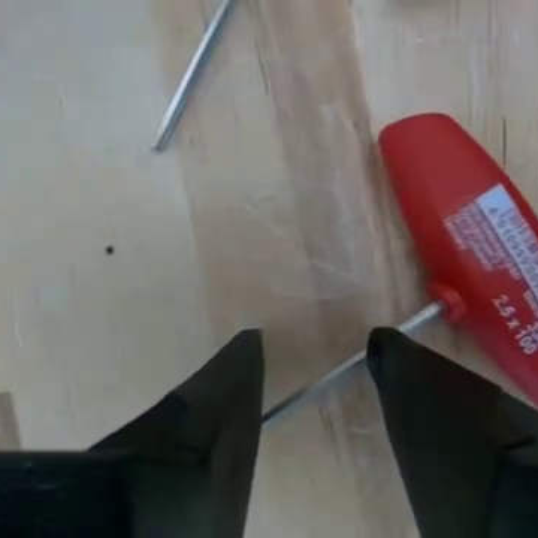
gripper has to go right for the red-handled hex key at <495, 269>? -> yes
